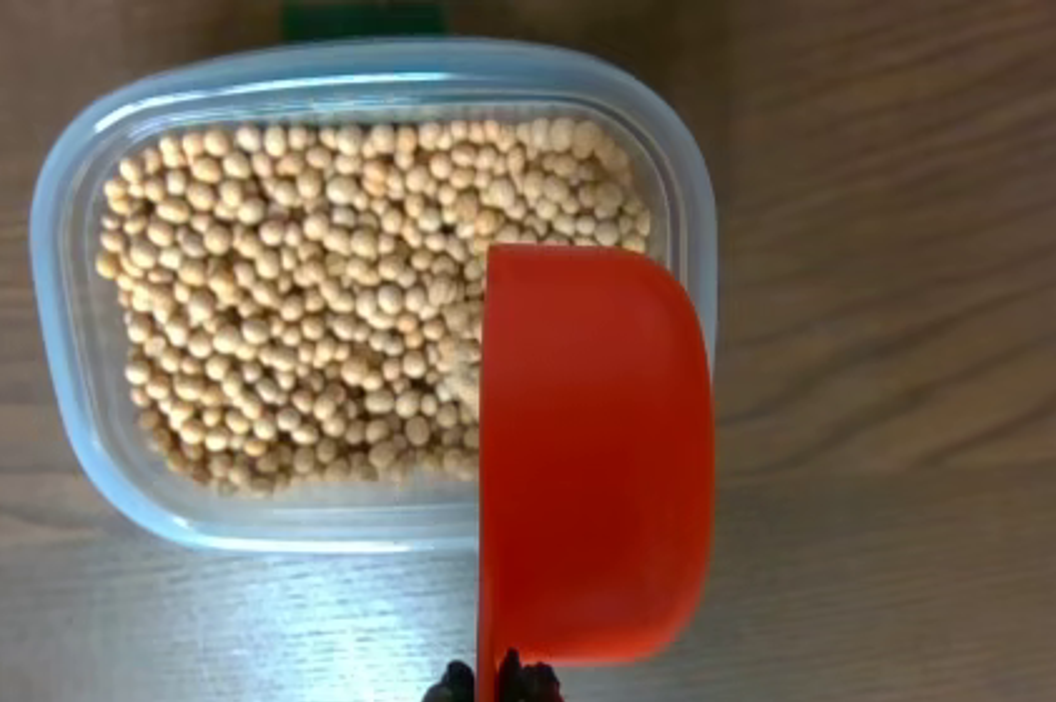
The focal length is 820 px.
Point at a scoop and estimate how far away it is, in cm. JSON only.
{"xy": [593, 377], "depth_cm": 9.8}
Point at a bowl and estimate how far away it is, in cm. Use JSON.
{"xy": [410, 78], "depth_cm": 17.7}
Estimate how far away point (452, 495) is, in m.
0.221
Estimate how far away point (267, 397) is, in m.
0.216
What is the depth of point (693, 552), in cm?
10.0
